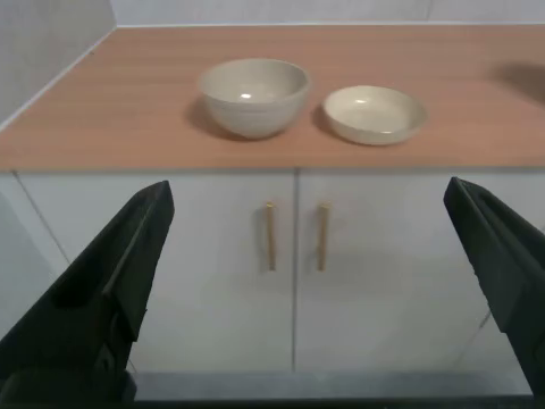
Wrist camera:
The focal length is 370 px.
**Question:** If you measured straight from the cabinet doors at pixel (296, 261) to the shallow dish at pixel (374, 114) with a ruler, what would you get?
A. 27 cm B. 16 cm
**Answer:** A.

**Question:** Estimate how far from the lens the cabinet doors at pixel (296, 261) is.
A. 9 cm B. 33 cm C. 17 cm D. 63 cm
**Answer:** D.

**Question:** Distance of the surface at (400, 149) from the lens?
A. 24 cm B. 49 cm C. 6 cm D. 12 cm
**Answer:** B.

**Question:** Say the depth of the shallow dish at pixel (374, 114).
A. 57 cm B. 107 cm C. 201 cm
**Answer:** A.

**Question:** Compute the depth of the surface at (468, 327) in camera coordinates.
A. 24 cm B. 42 cm C. 74 cm D. 131 cm
**Answer:** C.

